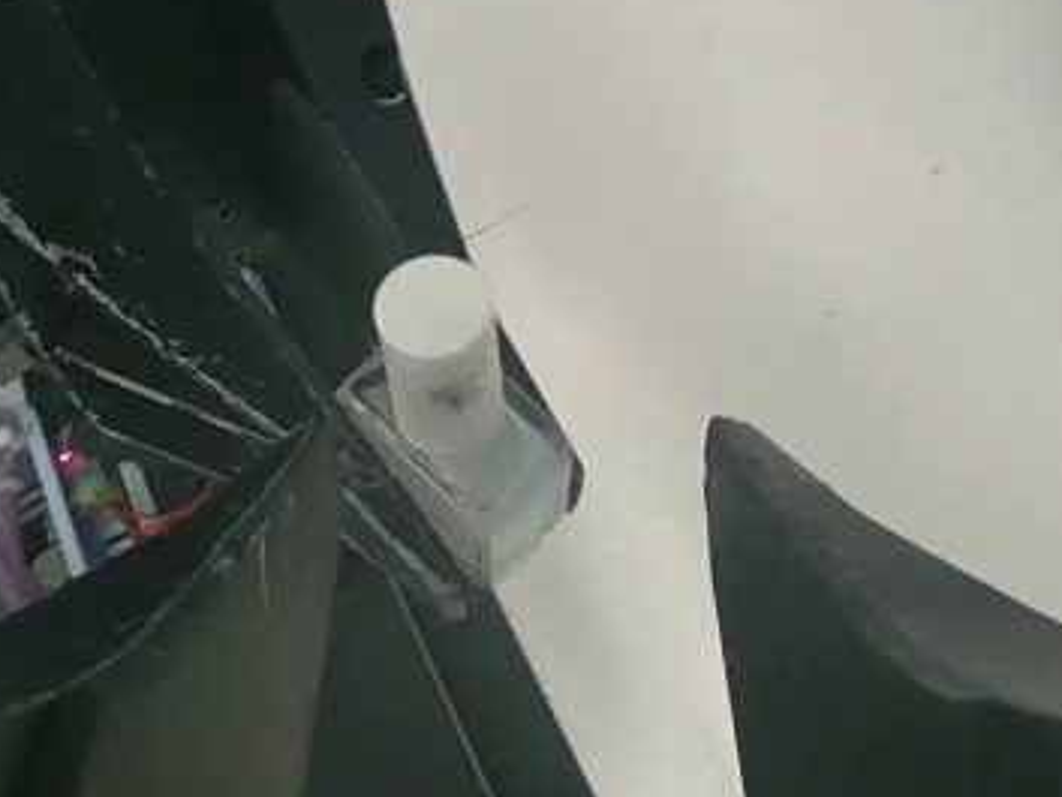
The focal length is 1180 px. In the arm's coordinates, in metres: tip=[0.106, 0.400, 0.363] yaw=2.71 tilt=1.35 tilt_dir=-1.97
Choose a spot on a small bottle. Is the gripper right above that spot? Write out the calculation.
Small bottle: pixel (464, 437)
Where the gripper would land: (555, 520)
Error right in the image: about -0.010 m
Error up in the image: about 0.005 m
Image right, in the arm's axes = (cos(yaw), sin(yaw)) = (cos(2.71), sin(2.71)) = (-0.908, 0.418)
Image up, in the arm's axes = (-sin(yaw), cos(yaw)) = (-0.418, -0.908)
Move = error right * image right + error up * image up = -0.010 * (-0.908, 0.418) + 0.005 * (-0.418, -0.908) = (0.007, -0.009) m
Target = tip + move = (0.106, 0.400) + (0.007, -0.009) = (0.113, 0.391) m
Distance to move = sqrt(0.007^2 + (-0.009)^2) = 0.011 m
Lined up (within 0.02 m)? 0.011 < 0.02, so yes
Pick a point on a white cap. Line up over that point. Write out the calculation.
White cap: pixel (431, 302)
Where the gripper would land: (555, 520)
Error right in the image: about -0.011 m
Error up in the image: about 0.016 m
Image right, in the arm's axes = (cos(yaw), sin(yaw)) = (cos(2.71), sin(2.71)) = (-0.908, 0.418)
Image up, in the arm's axes = (-sin(yaw), cos(yaw)) = (-0.418, -0.908)
Move = error right * image right + error up * image up = -0.011 * (-0.908, 0.418) + 0.016 * (-0.418, -0.908) = (0.003, -0.019) m
Target = tip + move = (0.106, 0.400) + (0.003, -0.019) = (0.109, 0.381) m
Distance to move = sqrt(0.003^2 + (-0.019)^2) = 0.019 m
Already lined up (within 0.02 m)? 0.019 < 0.02, so yes
